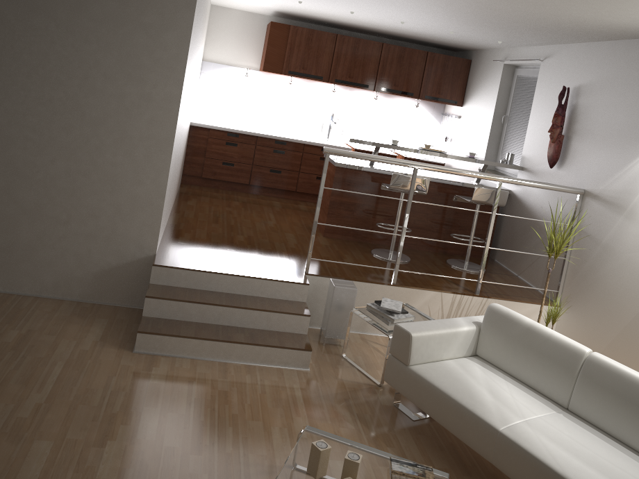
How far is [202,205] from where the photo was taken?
6730 millimetres

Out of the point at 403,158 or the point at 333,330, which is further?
the point at 403,158

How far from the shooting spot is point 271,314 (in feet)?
15.1

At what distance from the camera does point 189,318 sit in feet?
14.8

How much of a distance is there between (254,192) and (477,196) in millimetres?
3097

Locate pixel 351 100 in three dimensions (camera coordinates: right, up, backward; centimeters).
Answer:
(46, 194, -835)

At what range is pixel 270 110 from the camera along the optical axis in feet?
27.0

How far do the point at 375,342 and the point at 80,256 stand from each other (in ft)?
8.03

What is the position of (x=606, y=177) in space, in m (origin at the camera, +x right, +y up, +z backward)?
(2.36, 0.51, -5.04)

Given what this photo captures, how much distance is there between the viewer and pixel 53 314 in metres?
4.57

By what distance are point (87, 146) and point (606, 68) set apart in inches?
171

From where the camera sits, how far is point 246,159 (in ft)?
25.3

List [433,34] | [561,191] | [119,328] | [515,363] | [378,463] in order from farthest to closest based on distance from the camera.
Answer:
[433,34], [561,191], [119,328], [515,363], [378,463]

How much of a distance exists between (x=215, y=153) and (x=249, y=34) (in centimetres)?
173

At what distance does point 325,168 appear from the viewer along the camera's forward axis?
4.90m

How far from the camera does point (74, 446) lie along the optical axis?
323 centimetres

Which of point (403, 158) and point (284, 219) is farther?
point (403, 158)

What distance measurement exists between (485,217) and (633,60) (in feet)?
7.57

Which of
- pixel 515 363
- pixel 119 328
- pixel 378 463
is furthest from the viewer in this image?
pixel 119 328

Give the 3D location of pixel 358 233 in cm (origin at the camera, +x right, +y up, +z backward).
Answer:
(41, 7, -644)

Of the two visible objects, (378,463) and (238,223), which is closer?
(378,463)

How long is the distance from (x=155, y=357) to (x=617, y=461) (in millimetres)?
2763

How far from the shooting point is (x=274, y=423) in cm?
378
